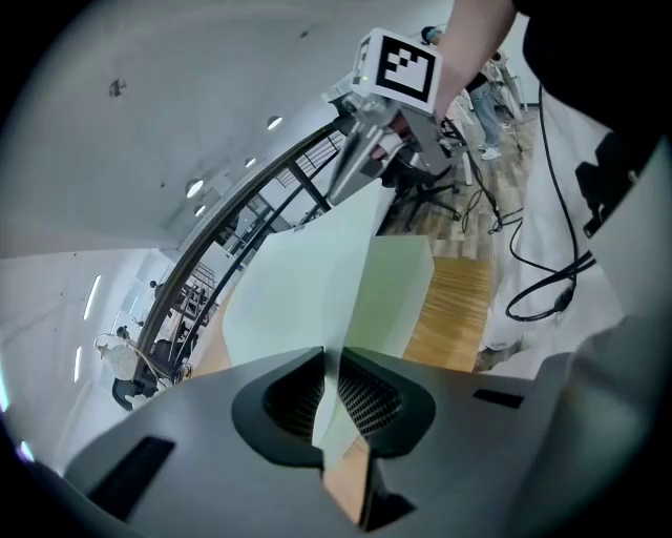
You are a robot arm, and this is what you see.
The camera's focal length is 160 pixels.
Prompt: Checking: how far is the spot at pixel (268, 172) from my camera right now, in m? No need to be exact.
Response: roughly 0.80 meters

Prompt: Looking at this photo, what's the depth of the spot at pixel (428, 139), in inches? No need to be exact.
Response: roughly 5 inches

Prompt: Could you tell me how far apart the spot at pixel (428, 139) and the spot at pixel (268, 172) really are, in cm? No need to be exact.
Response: roughly 93 centimeters

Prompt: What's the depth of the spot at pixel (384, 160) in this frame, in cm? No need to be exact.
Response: roughly 15 centimeters

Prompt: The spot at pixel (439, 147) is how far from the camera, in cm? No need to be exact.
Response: roughly 14 centimeters

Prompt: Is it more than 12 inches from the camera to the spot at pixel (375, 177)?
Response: no

